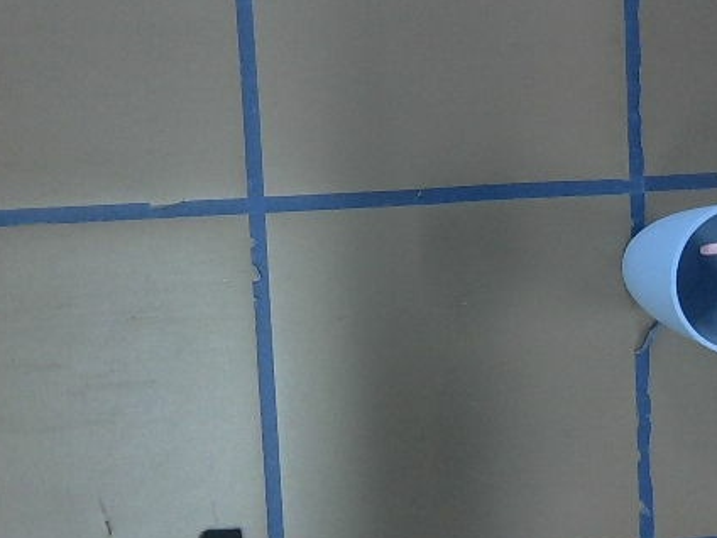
Relative to the camera, pixel (93,477) sits at a depth of 496 millimetres.
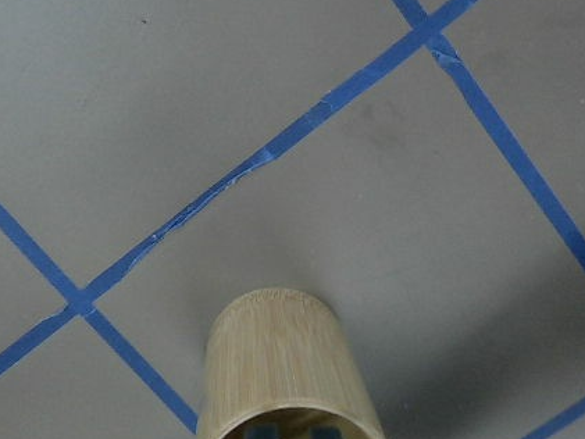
Relative to the camera, pixel (295,99) sits at a depth of 339 millimetres.
